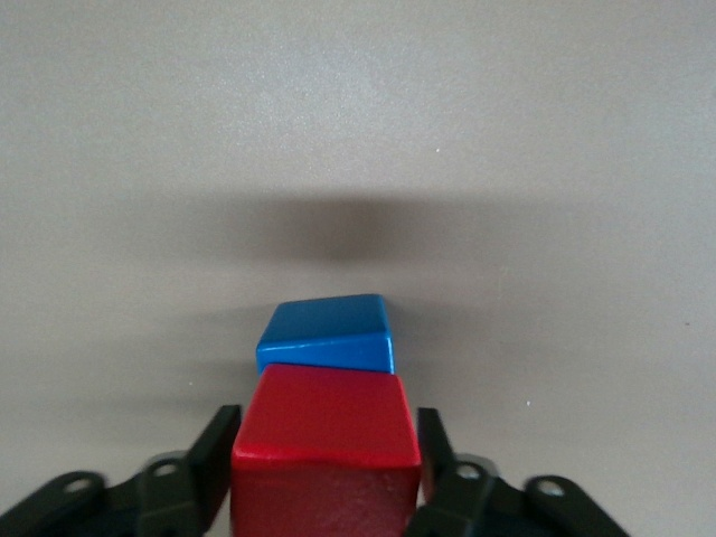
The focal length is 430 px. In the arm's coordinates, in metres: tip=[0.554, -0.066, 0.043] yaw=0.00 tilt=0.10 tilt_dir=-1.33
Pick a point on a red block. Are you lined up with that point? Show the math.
Red block: at (324, 443)
Going straight down, the gripper lands at: (332, 427)
Error right in the picture ~ 0.000 m
Error up in the picture ~ 0.022 m, after correcting for the viewing angle (in raw pixels, the point is below the landing spot)
Picture right, in the arm's axes = (cos(yaw), sin(yaw)) = (cos(0.00), sin(0.00)) = (1.000, 0.000)
Picture up, in the arm's axes = (-sin(yaw), cos(yaw)) = (0.000, 1.000)
Move = error right * picture right + error up * picture up = 0.000 * (1.000, 0.000) + 0.022 * (0.000, 1.000) = (0.000, 0.022) m
New position = tip + move = (0.554, -0.066) + (0.000, 0.022) = (0.554, -0.044) m
Distance to move = sqrt(0.000**2 + 0.022**2) = 0.022 m
Lined up (within 0.02 m)? 0.022 >= 0.02, so no
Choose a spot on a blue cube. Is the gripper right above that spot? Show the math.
Blue cube: at (330, 337)
Going straight down, the gripper lands at: (332, 427)
Error right in the picture ~ 0.001 m
Error up in the picture ~ 0.036 m
Picture right, in the arm's axes = (cos(yaw), sin(yaw)) = (cos(0.00), sin(0.00)) = (1.000, 0.000)
Picture up, in the arm's axes = (-sin(yaw), cos(yaw)) = (0.000, 1.000)
Move = error right * picture right + error up * picture up = 0.001 * (1.000, 0.000) + 0.036 * (0.000, 1.000) = (0.001, 0.036) m
New position = tip + move = (0.554, -0.066) + (0.001, 0.036) = (0.555, -0.030) m
Distance to move = sqrt(0.001**2 + 0.036**2) = 0.036 m
Lined up (within 0.02 m)? 0.036 >= 0.02, so no
